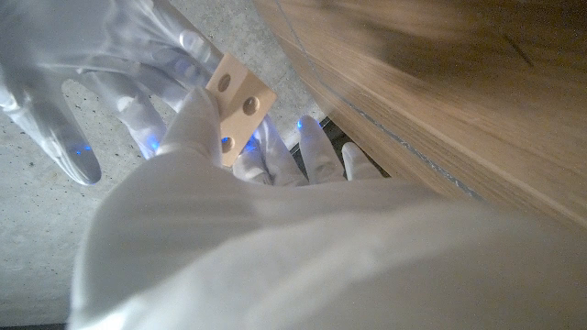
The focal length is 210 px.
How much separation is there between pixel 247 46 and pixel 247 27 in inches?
1.71

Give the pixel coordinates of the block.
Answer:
(240, 99)

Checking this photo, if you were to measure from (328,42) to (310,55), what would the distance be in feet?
0.41

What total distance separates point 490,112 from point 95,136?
810 mm

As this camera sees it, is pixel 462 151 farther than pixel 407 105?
No

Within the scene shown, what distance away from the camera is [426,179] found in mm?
328

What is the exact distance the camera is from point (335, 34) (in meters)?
0.26

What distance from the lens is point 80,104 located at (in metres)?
0.53

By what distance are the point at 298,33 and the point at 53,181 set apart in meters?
0.79

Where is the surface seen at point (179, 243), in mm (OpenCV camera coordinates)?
(-28, 17, 52)

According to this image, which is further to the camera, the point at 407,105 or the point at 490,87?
the point at 407,105

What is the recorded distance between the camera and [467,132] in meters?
0.17

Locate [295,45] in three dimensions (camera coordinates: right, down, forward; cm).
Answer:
(1.5, -25.2, 45.2)

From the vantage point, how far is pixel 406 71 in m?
0.18

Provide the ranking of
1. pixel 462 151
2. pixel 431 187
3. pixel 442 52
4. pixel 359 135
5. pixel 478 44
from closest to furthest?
pixel 478 44
pixel 442 52
pixel 462 151
pixel 431 187
pixel 359 135

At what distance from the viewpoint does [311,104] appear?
79.4cm

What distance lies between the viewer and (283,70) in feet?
2.21

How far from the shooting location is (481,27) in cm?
10.9
